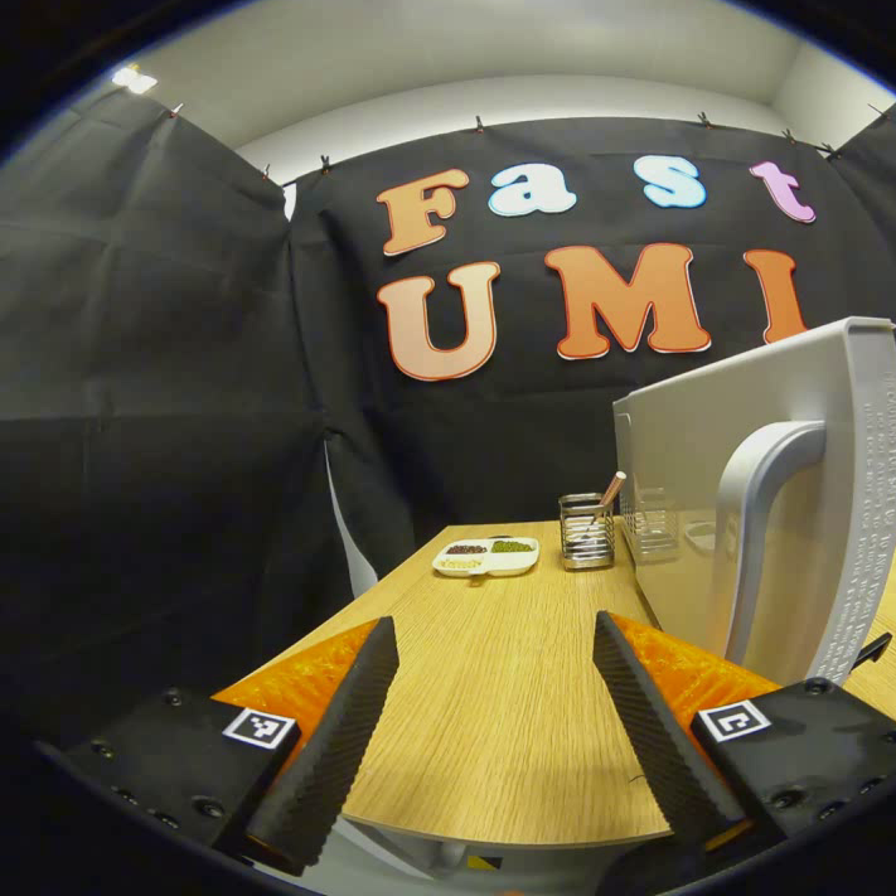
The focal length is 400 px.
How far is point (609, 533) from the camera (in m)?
0.546
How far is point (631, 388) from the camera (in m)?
0.824
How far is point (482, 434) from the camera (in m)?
0.917
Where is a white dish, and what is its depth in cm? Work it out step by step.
Position in the image: (498, 563)
Endpoints: (433, 558), (538, 555)
Apparent size = √((538 − 433)² + (558 − 555)²) = 105 px
Physical size ≈ 16.0 cm
Distance = focal length × physical size ÷ apparent size = 400 × 16.0 ÷ 105 = 61.0 cm
